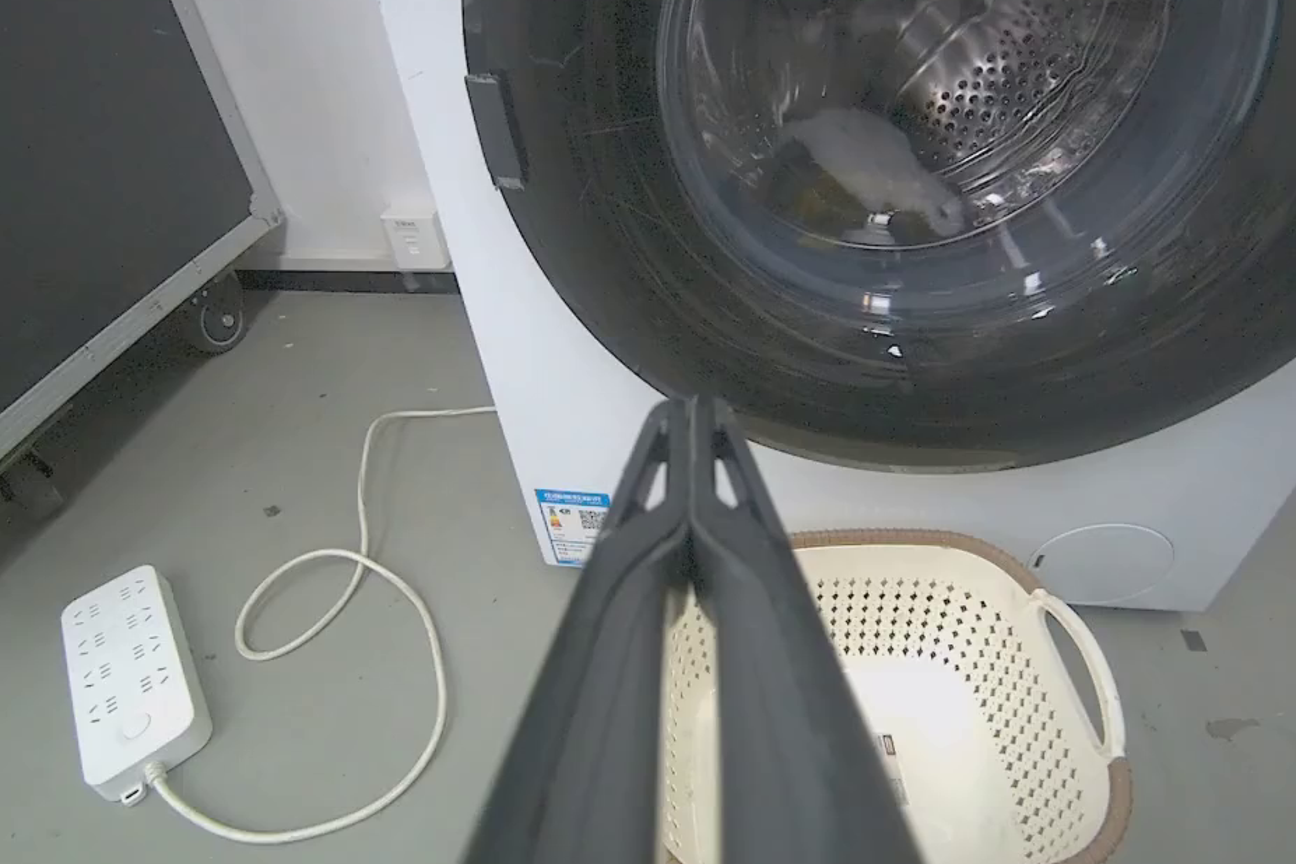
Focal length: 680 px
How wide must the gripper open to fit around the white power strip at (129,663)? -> approximately 111 mm
